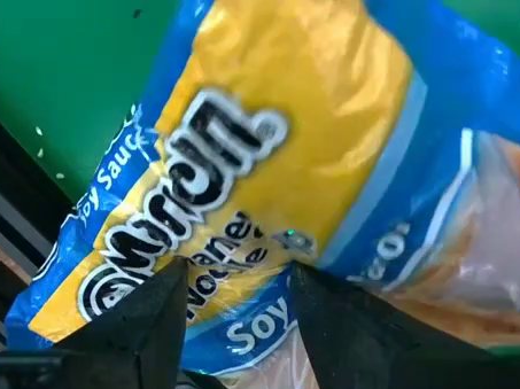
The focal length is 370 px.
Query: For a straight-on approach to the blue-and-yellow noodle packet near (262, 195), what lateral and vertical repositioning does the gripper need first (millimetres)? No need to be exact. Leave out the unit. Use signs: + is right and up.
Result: 2, 30
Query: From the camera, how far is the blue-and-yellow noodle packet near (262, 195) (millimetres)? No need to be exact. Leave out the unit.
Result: 83
